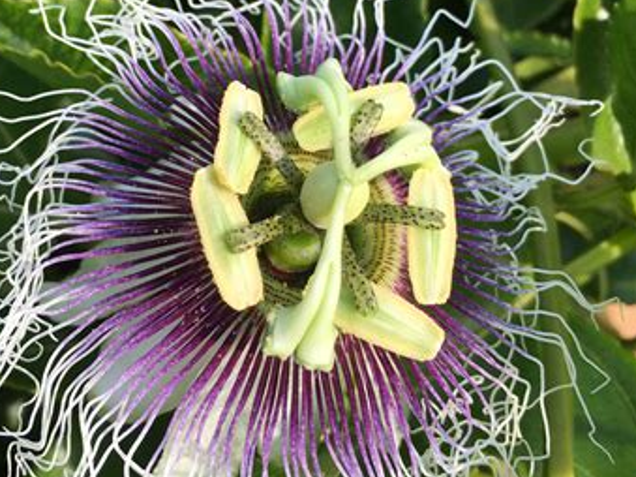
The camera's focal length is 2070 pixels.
**Estimate the distance between the camera and the flower center. Answer in m. Tell me briefly.**
Close to 0.206 m.

**What's the 3D distance the flower center at pixel [327, 218] to the purple corona ring at pixel [267, 267] (m)? Tell me briefly.**
Somewhere around 0.014 m.

**Camera distance of the purple corona ring (m)? Tell me briefly.**
I'd say 0.217 m.

**Distance from camera to pixel [211, 316]: does it exceed 0.38 m? True or false?**
false

**What distance separates pixel [194, 36] from the camera (m)? Tell me briefly.**
Maybe 0.216 m.

**Tell me the distance from the viewpoint to pixel [473, 241]. Answer in m. Tell me briefly.**
I'd say 0.217 m.

**Roughly how far is pixel [134, 203] from pixel [194, 36] in the actual scene (m)? Tell me briefly.**
I'd say 0.019 m.

**Range to pixel [134, 203] (m)? Tell me briefly.**
0.211 m, roughly.

